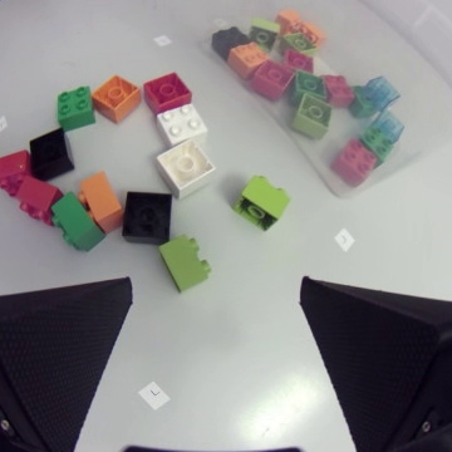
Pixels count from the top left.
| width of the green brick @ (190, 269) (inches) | 0.8 |
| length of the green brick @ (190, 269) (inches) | 1.2 |
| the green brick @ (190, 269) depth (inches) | 6.7 |
